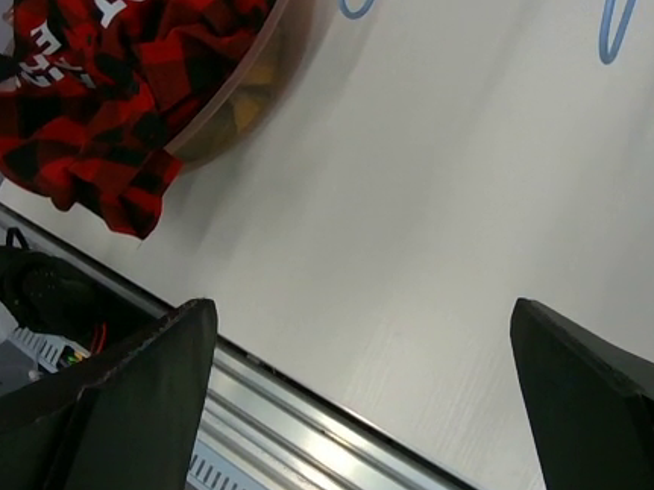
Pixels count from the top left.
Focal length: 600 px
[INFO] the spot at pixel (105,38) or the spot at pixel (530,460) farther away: spot at pixel (105,38)
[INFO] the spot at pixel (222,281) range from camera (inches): 25.7
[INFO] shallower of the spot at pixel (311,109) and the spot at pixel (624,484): spot at pixel (624,484)
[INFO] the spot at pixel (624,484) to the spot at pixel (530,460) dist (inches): 17.4
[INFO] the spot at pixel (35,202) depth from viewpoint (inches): 32.0
